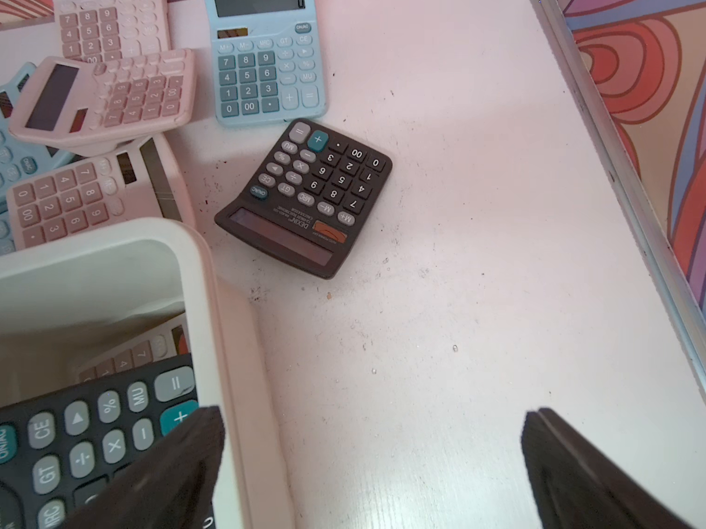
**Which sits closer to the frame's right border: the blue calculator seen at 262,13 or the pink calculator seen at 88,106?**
the blue calculator

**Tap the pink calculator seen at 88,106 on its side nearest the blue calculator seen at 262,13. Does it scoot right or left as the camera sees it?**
left

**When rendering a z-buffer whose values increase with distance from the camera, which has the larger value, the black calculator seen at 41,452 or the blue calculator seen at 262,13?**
the blue calculator

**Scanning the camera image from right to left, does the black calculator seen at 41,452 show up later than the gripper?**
yes

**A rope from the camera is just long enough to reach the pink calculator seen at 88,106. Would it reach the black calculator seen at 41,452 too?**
yes

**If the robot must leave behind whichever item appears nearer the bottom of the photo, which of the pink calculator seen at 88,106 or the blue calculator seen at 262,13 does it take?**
the blue calculator

